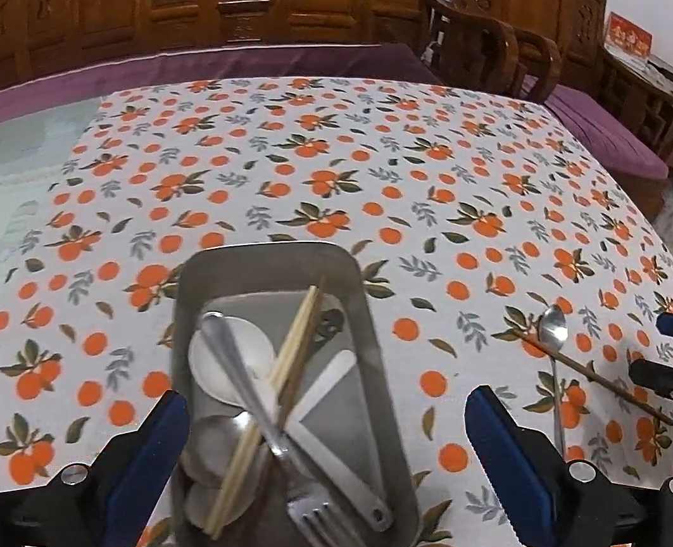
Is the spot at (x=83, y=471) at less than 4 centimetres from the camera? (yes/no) No.
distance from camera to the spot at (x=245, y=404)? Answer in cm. Roughly 21.8 centimetres.
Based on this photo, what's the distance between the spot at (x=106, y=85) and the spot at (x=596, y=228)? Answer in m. Roughly 1.123 metres.
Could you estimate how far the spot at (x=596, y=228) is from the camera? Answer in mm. Roughly 425 millimetres.
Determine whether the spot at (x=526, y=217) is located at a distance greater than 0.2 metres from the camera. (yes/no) Yes.
